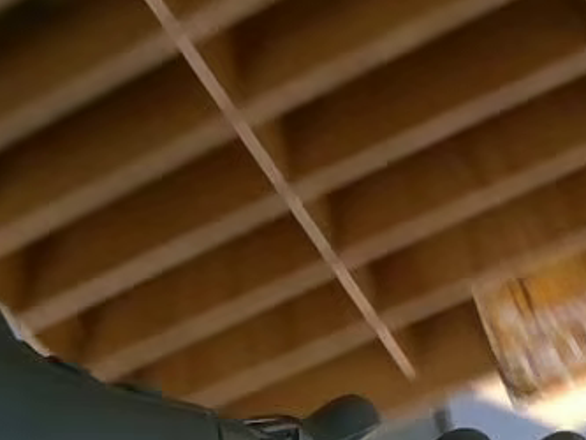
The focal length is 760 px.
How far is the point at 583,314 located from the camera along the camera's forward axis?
0.219 metres

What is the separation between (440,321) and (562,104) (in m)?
0.082

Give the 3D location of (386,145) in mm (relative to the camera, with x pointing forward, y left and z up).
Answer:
(214, -27, 21)

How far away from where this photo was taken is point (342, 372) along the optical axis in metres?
0.259

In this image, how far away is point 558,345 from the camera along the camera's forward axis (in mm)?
220

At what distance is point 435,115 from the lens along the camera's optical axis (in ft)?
0.684

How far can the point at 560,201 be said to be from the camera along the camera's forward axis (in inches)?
8.69

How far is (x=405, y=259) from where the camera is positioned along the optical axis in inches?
9.57

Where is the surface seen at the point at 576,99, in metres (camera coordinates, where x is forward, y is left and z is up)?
(0.211, -0.082, 0.036)

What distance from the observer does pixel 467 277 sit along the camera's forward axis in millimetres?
227

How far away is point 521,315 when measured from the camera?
0.744 ft

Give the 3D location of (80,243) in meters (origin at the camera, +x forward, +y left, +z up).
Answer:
(0.258, 0.065, -0.008)

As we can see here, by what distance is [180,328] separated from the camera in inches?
9.88
